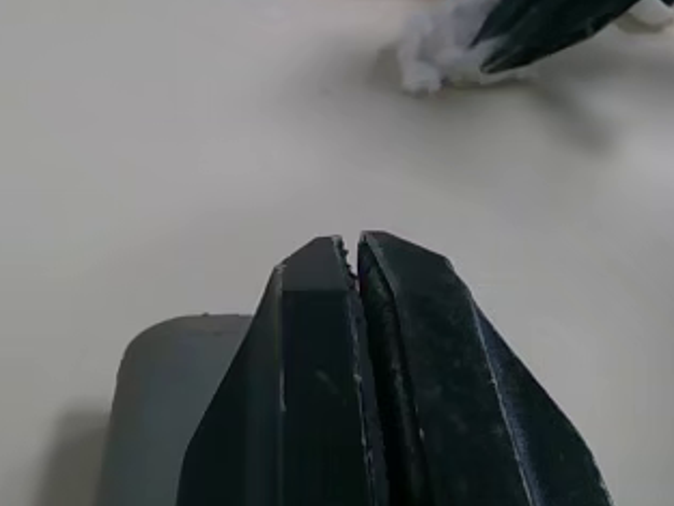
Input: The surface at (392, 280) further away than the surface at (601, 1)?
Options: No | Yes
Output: No
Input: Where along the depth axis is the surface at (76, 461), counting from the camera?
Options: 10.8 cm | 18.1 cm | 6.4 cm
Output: 18.1 cm
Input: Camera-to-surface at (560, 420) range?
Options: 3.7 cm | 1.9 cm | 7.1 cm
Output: 7.1 cm
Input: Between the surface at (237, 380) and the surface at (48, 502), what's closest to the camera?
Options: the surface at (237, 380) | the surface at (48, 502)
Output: the surface at (237, 380)
